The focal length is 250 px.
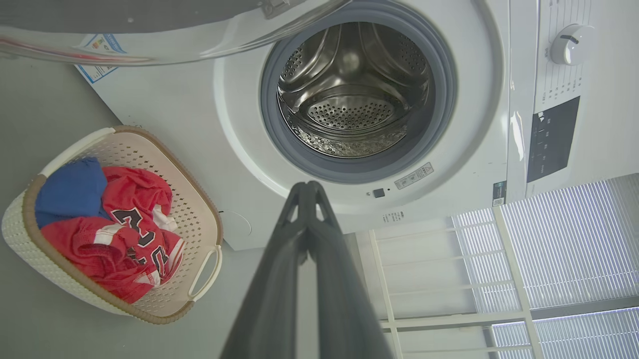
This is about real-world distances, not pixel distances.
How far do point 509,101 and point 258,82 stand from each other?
16.94 inches

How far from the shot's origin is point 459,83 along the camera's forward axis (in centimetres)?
39.7

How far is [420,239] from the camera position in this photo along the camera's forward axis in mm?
1908

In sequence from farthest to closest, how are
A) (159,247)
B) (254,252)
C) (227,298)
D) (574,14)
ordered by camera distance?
(254,252)
(227,298)
(159,247)
(574,14)

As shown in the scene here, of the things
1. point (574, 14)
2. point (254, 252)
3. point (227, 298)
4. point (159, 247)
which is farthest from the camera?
point (254, 252)

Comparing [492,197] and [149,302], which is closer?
[149,302]

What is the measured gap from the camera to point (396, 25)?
0.37m

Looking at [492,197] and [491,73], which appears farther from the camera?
[492,197]

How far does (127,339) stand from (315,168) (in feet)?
1.60

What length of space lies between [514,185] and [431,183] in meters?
0.17

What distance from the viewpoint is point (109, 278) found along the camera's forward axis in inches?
14.00

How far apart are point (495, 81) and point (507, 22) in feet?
0.28

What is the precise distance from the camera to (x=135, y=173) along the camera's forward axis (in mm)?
459

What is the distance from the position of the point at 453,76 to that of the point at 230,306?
0.78 meters

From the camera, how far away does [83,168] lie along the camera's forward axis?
393 mm

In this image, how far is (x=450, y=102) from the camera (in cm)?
41.3

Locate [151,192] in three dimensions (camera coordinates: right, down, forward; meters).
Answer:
(-0.314, 0.037, 0.458)

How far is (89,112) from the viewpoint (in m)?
0.47

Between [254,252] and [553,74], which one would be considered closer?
[553,74]

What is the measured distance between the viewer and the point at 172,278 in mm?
469

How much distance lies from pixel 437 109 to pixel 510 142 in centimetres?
15.5

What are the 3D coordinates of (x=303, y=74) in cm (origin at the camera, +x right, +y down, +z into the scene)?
(-4.7, -31.6, 78.5)

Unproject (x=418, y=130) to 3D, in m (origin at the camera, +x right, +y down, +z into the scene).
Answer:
(0.196, -0.082, 0.476)
